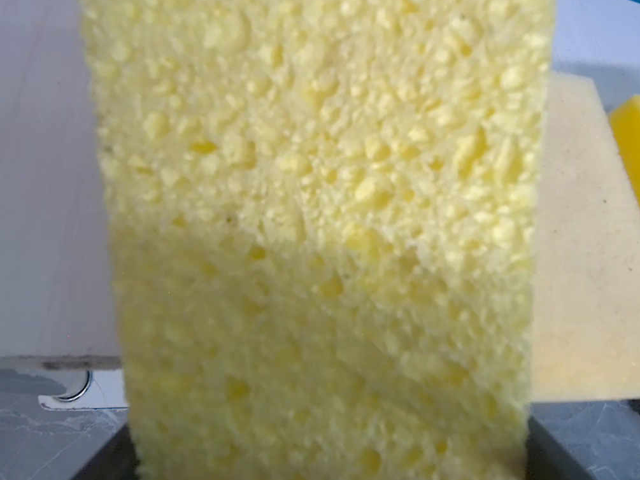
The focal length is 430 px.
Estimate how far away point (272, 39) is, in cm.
6.5
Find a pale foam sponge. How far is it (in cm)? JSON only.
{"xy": [318, 12], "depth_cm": 6.5}
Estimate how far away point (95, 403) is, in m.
0.337
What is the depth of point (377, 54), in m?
0.066
